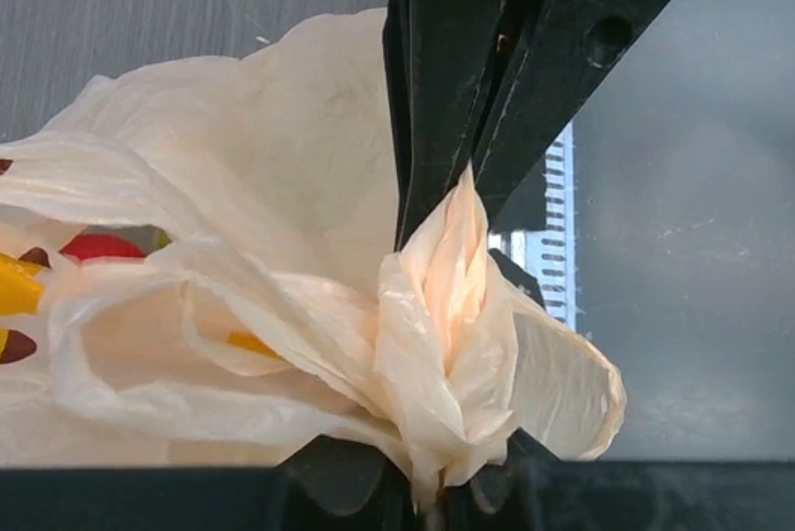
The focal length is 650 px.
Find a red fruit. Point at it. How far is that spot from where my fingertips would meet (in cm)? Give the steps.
Where the fingertips would meet: pixel (424, 365), depth ≈ 14.9 cm
Red fruit: pixel (102, 245), depth ≈ 12.9 cm
Forward = object depth - fingertip depth = 12.9 - 14.9 = -2.0 cm
Right of the fingertips ≈ -6.4 cm
Down from the fingertips ≈ -2.6 cm
Total distance = √(forward² + right² + down²) = √((-2.0)² + (-6.4)² + (-2.6)²) = 7.2 cm
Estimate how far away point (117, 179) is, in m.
0.127
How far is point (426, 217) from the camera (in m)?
0.131
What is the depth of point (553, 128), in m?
0.128
